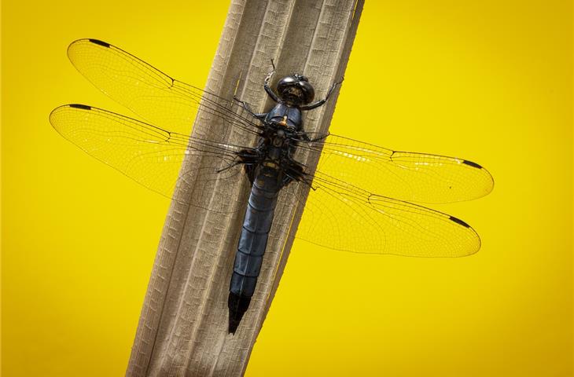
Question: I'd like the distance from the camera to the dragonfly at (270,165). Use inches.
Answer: 6in

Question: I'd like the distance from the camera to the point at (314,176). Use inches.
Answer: 7in

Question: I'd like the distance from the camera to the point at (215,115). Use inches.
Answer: 6in

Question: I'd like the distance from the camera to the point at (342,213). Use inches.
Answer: 7in

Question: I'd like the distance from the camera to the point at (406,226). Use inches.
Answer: 7in

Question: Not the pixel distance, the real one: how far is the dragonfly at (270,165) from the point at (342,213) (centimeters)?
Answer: 2cm

